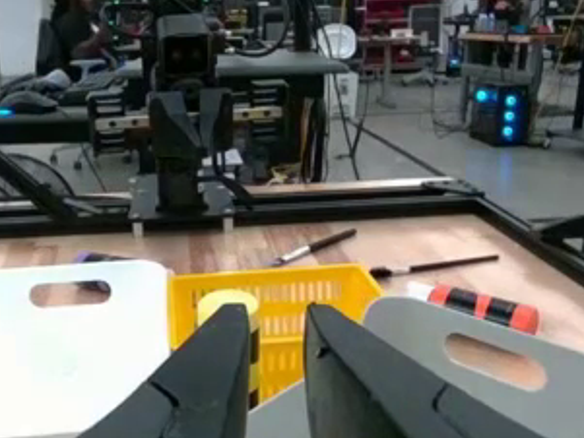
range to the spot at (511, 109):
200.2 in
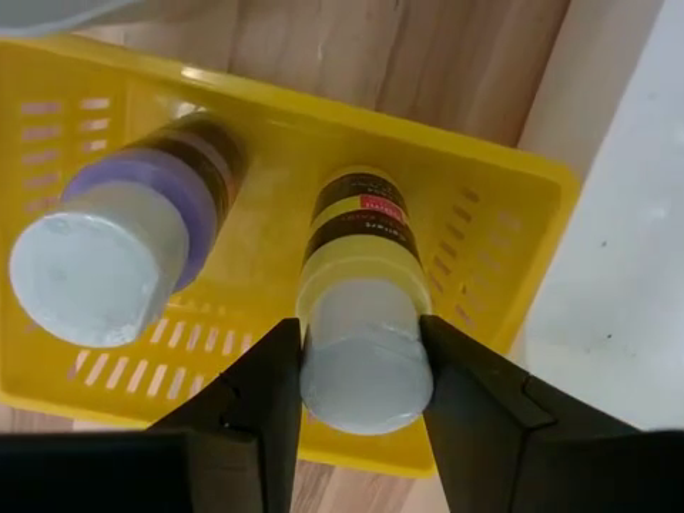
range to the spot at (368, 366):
3.5 in
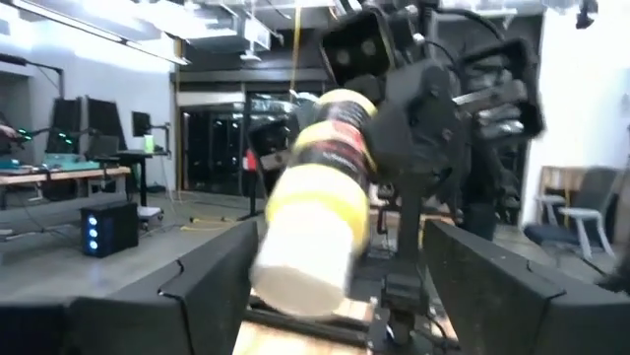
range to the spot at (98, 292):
104.3 in
